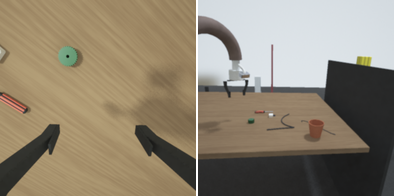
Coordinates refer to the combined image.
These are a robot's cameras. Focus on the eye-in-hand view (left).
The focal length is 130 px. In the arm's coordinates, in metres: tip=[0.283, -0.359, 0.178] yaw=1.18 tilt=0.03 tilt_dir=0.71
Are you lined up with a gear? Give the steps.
Gear: pixel (64, 56)
Where the gripper would land: (91, 91)
Offset right in the image ≈ -0.053 m
Offset up in the image ≈ 0.076 m
Image right, in the arm's axes = (cos(yaw), sin(yaw)) = (cos(1.18), sin(1.18)) = (0.381, 0.925)
Image up, in the arm's axes = (-sin(yaw), cos(yaw)) = (-0.925, 0.381)
Move = offset right · image right + offset up · image up = -0.053 · (0.381, 0.925) + 0.076 · (-0.925, 0.381) = (-0.090, -0.020) m
New position = tip + move = (0.283, -0.359) + (-0.090, -0.020) = (0.193, -0.379) m
Length of the move = √((-0.090)² + (-0.020)²) = 0.092 m
Lined up (within 0.02 m)? 0.092 ≥ 0.02, so no
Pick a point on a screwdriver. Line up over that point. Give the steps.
Screwdriver: pixel (5, 99)
Where the gripper would land: (91, 91)
Offset right in the image ≈ -0.185 m
Offset up in the image ≈ -0.012 m
Image right, in the arm's axes = (cos(yaw), sin(yaw)) = (cos(1.18), sin(1.18)) = (0.381, 0.925)
Image up, in the arm's axes = (-sin(yaw), cos(yaw)) = (-0.925, 0.381)
Move = offset right · image right + offset up · image up = -0.185 · (0.381, 0.925) + (-0.012) · (-0.925, 0.381) = (-0.059, -0.176) m
New position = tip + move = (0.283, -0.359) + (-0.059, -0.176) = (0.224, -0.535) m
Length of the move = √((-0.059)² + (-0.176)²) = 0.186 m
Already lined up (within 0.02 m)? 0.186 ≥ 0.02, so no
